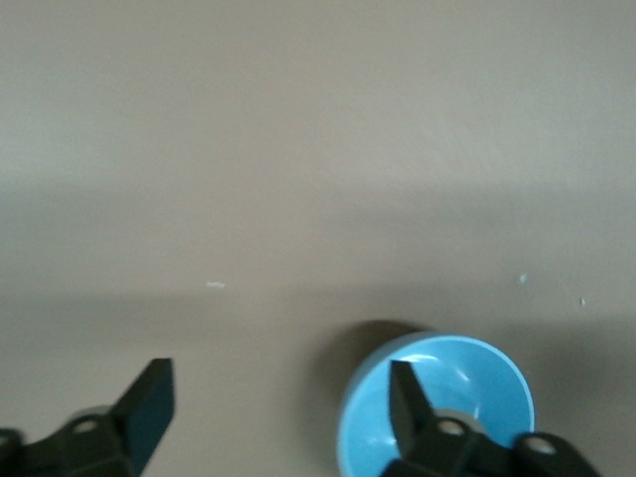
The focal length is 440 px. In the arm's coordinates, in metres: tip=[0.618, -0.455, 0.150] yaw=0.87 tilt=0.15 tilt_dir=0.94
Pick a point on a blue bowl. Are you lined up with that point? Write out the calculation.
Blue bowl: pixel (464, 374)
Where the gripper would land: (263, 301)
Error right in the image ≈ 0.141 m
Error up in the image ≈ -0.055 m
Image right, in the arm's axes = (cos(yaw), sin(yaw)) = (cos(0.87), sin(0.87)) = (0.645, 0.764)
Image up, in the arm's axes = (-sin(yaw), cos(yaw)) = (-0.764, 0.645)
Move = error right × image right + error up × image up = 0.141 × (0.645, 0.764) + (-0.055) × (-0.764, 0.645) = (0.133, 0.072) m
Target = tip + move = (0.618, -0.455) + (0.133, 0.072) = (0.751, -0.383) m
Length of the move = √(0.133² + 0.072²) = 0.151 m
Lined up (within 0.02 m)? 0.151 ≥ 0.02, so no
